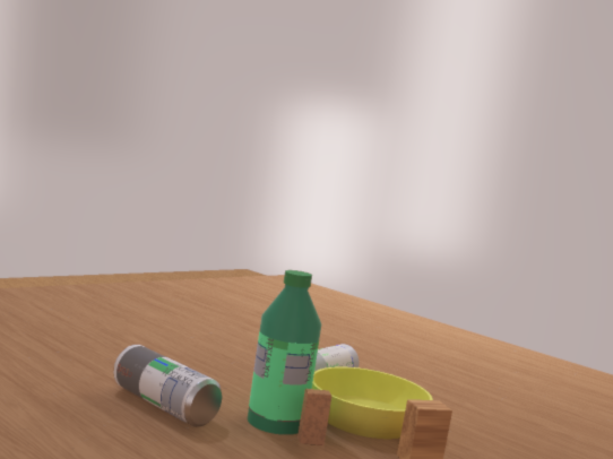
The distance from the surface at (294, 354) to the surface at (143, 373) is 0.17 metres.
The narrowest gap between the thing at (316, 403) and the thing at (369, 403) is 0.03 metres.
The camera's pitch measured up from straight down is 84°.
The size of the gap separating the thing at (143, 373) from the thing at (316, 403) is 0.09 metres.
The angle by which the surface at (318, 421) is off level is 90°.
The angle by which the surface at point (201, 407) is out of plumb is 0°.
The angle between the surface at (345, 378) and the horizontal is 82°.
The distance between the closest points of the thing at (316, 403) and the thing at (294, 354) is 0.01 metres.
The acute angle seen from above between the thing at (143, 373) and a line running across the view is 40°.
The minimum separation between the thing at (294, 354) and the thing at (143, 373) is 0.03 metres.
